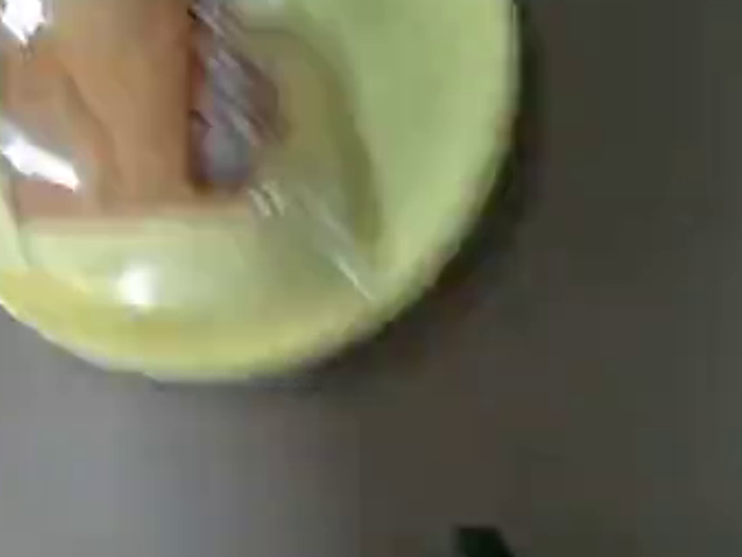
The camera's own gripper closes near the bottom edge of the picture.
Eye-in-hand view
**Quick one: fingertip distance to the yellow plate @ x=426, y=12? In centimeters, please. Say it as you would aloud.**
seventeen centimetres

